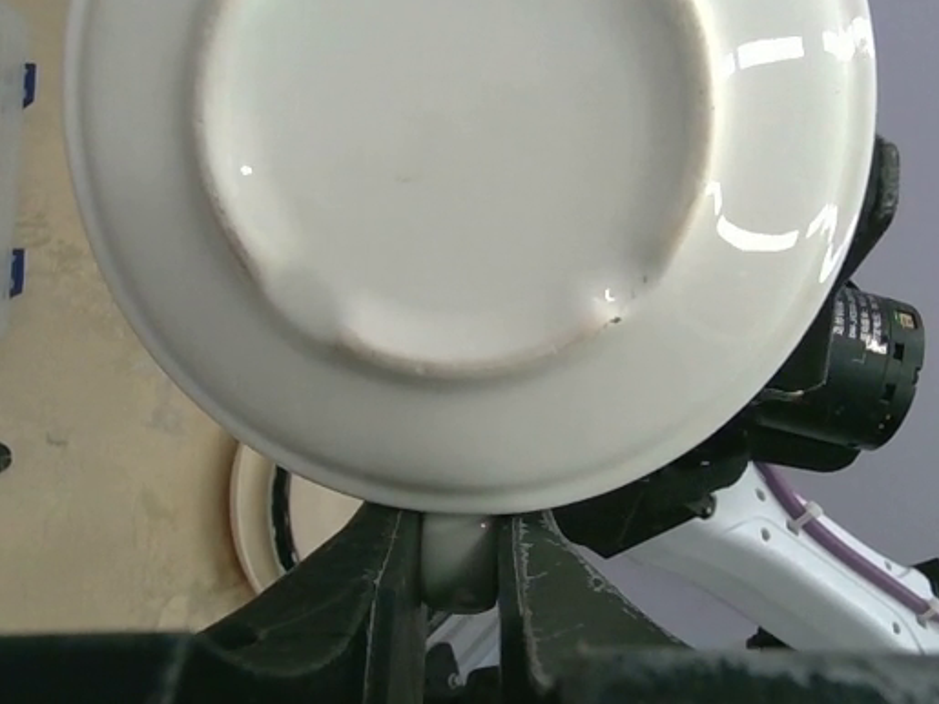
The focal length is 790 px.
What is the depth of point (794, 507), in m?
0.363
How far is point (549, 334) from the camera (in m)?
0.094
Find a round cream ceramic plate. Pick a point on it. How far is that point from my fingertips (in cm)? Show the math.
Where the fingertips would meet: pixel (466, 476), depth: about 14.8 cm
Round cream ceramic plate: pixel (471, 134), depth: about 9.2 cm
Ahead = object depth - fingertip depth = 9.2 - 14.8 = -5.6 cm
Right of the fingertips: about 0.3 cm
Down from the fingertips: about -4.9 cm
Straight-line distance = sqrt(ahead^2 + right^2 + down^2) = sqrt((-5.6)^2 + 0.3^2 + (-4.9)^2) = 7.4 cm
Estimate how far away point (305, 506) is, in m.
0.569
